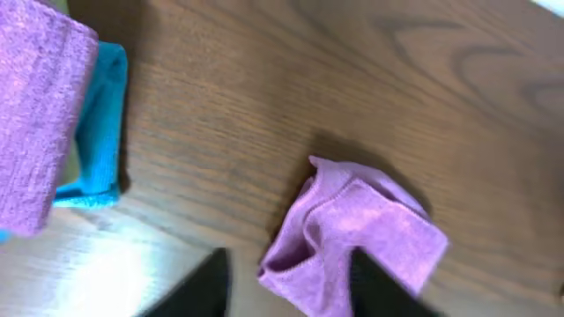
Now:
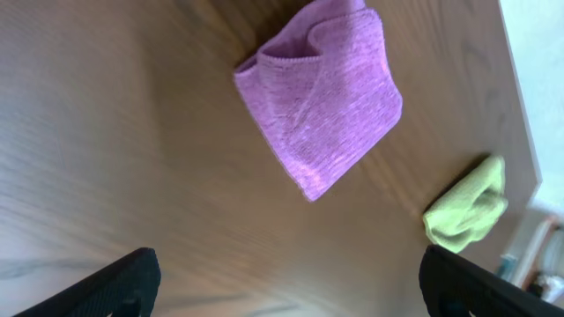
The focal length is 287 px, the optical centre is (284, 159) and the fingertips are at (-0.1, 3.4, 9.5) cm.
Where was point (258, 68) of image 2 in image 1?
[268, 278]
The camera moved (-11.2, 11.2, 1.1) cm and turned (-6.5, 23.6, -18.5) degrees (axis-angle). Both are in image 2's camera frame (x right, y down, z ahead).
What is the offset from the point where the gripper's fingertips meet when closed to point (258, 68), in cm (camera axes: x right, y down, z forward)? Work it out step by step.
In image 1: (268, 278)
Lens distortion: small
Corrected for the turn = (268, 278) rotated by (6.5, -23.6, 18.5) degrees = (107, 223)
Disparity in y = 223 - 68 = 155 px
Pixels from centre = 223 - 159 = 64 px
Depth = (focal length · move down - pixels from centre · move ahead) / disparity = (287 · 11.2 - 64 · 1.1) / 155 = (3214.4 - 70.4) / 155 = 3144 / 155 = 20.3 cm
Right of the camera = (x - centre x) · depth / focal length = (258 - 284) · 20.3 / 287 = -1.8 cm
Down from the camera = (y - centre y) · depth / focal length = (68 - 159) · 20.3 / 287 = -6.4 cm
From the fingertips = (right, down, depth) - fingertips = (-1.8, -6.4, 20.3) - (-0.1, 3.4, 9.5) = (-1.7, -9.8, 10.8) cm
Between the fingers? no
